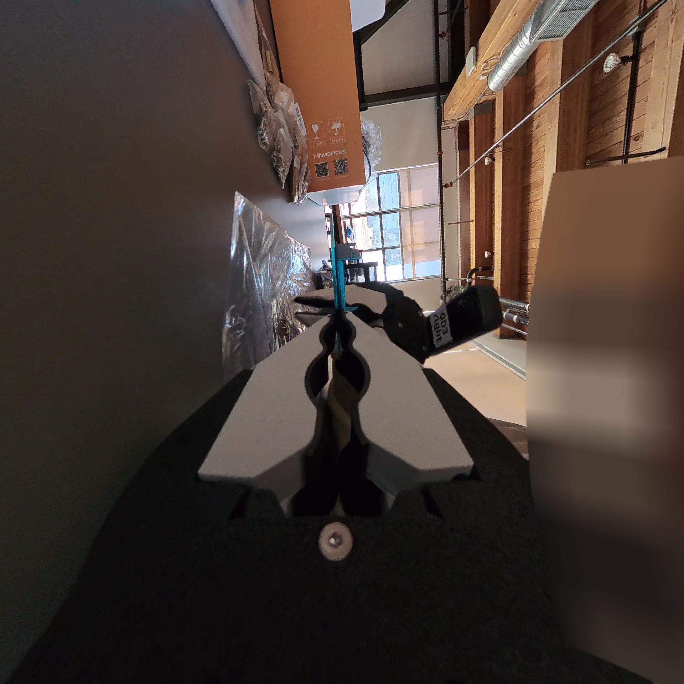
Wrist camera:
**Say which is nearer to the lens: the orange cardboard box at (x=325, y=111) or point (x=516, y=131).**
orange cardboard box at (x=325, y=111)

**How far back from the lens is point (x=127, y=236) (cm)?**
8.0

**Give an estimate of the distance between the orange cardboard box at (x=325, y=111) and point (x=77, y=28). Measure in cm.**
33.8

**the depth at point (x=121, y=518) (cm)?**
5.6

